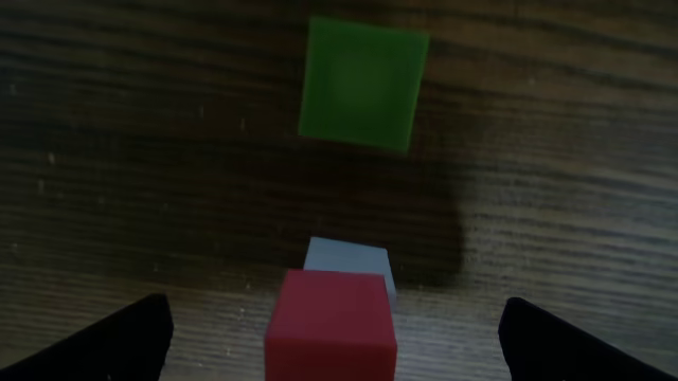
Viewing this photo on a small screen that starts at the top and scrolls down, which of the green cube at x=363, y=82 or the grey-blue cube at x=350, y=259 comes into view first?
=> The green cube
With image rows numbered from the top starting at zero, is the row number of the grey-blue cube at x=350, y=259 smaller than that of the green cube at x=363, y=82?
=> No
